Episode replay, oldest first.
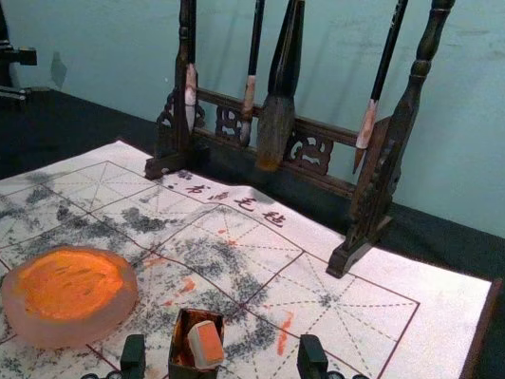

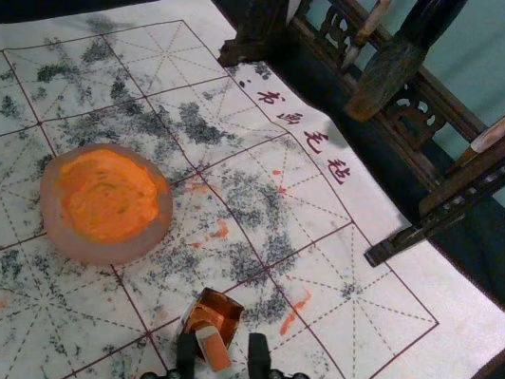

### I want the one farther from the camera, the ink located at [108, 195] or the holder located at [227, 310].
The ink.

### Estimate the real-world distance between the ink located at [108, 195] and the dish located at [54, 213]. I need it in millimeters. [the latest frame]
39 mm.

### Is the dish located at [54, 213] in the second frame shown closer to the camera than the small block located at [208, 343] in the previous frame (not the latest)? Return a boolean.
False

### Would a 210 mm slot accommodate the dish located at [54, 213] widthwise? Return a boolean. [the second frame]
True

